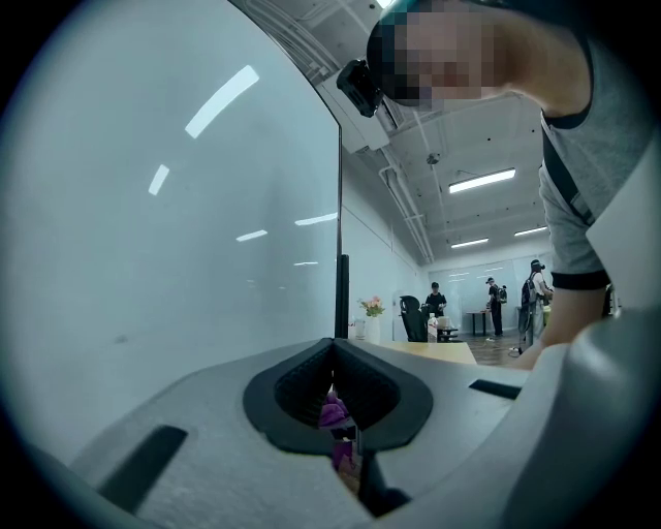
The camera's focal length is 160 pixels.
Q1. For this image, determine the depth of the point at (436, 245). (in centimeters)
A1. approximately 482.4 cm

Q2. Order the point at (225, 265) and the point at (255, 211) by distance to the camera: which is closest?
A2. the point at (225, 265)

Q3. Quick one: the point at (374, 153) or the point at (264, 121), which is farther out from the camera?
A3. the point at (374, 153)

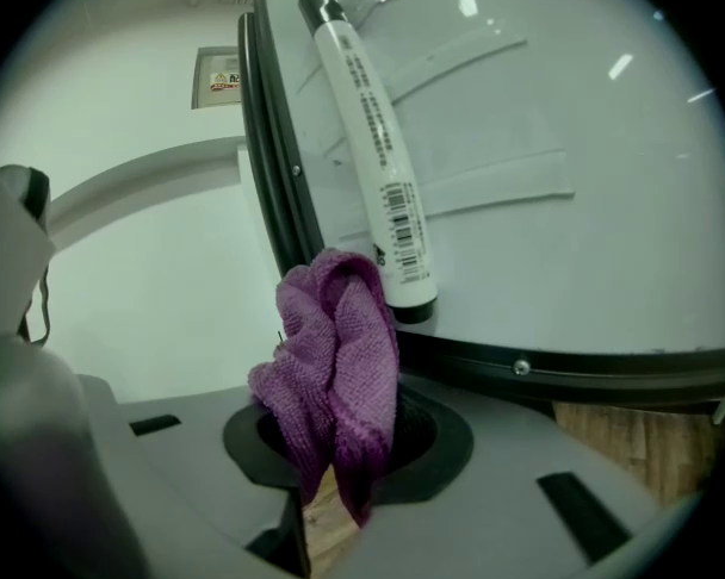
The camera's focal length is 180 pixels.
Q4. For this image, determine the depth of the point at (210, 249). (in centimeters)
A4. approximately 65.5 cm

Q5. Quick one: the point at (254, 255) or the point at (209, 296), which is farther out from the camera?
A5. the point at (254, 255)

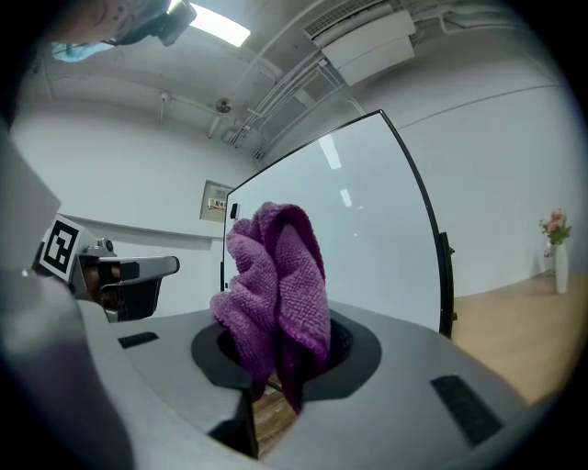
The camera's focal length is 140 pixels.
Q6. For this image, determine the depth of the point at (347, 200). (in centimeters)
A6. approximately 50.0 cm

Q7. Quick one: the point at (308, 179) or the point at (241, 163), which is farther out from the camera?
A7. the point at (241, 163)

